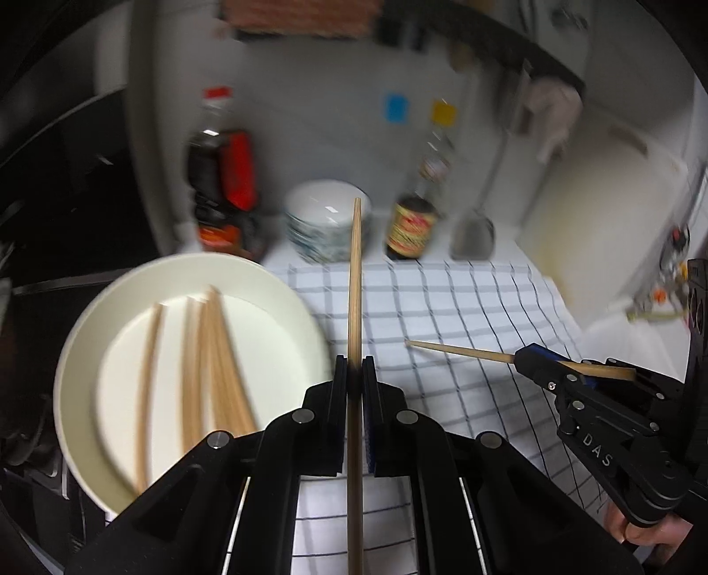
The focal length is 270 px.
| farther object (the checked cloth at <465, 319> | the wooden chopstick at <355, 283>) | The checked cloth. |
| point-to-point distance the metal spatula at <474, 235>–the soy sauce bottle at <414, 217> | 12.4 cm. |
| more distant of the soy sauce bottle at <414, 217> / the red label at <240, 171> | The soy sauce bottle. |
| 3D distance between the checked cloth at <465, 319> and pixel <175, 191> | 49.9 cm. |
| the metal spatula at <474, 235> distance from lens | 41.9 cm. |
